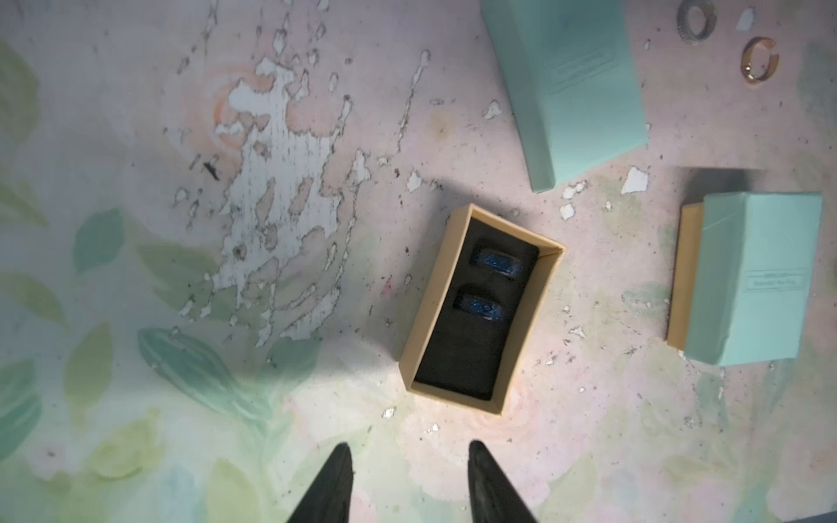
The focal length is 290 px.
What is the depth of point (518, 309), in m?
0.137
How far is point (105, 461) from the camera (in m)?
0.128
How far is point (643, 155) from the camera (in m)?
0.152
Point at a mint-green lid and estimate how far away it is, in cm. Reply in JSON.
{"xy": [569, 86], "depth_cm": 12.2}
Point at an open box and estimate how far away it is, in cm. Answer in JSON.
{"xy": [428, 317], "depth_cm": 12.5}
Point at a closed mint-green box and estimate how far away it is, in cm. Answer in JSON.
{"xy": [757, 275], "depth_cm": 13.8}
